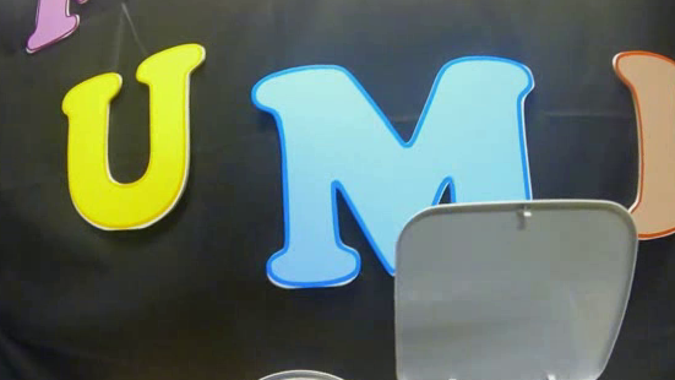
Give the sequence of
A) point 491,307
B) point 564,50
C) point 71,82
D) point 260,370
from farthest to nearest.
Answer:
point 71,82
point 260,370
point 564,50
point 491,307

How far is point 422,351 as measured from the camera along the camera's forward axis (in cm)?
28.5

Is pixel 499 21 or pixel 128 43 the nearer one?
pixel 499 21

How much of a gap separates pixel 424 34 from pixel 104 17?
53.4cm

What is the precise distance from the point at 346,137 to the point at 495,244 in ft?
0.785

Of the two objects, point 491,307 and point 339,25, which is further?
point 339,25

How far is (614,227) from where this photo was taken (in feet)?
0.755

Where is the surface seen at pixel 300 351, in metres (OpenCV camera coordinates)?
(-0.046, 0.240, 0.474)

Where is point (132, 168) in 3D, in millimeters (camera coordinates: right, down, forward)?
(-289, -43, 505)

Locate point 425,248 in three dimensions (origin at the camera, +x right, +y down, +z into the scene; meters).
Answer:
(0.063, 0.045, 0.269)

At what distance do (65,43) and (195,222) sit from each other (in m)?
0.489

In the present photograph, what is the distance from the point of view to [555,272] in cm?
24.8

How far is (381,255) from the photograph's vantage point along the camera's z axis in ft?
1.434

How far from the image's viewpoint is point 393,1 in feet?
1.522

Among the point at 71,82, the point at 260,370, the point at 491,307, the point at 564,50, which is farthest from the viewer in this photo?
the point at 71,82

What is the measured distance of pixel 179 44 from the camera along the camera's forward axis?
0.506m

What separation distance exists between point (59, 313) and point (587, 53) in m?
0.965

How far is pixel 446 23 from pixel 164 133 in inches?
15.93

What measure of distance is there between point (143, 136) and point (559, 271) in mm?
527

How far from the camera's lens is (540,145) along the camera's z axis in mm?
426

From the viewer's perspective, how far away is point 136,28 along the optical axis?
52.8 cm

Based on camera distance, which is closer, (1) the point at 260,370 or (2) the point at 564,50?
(2) the point at 564,50

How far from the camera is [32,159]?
0.548m
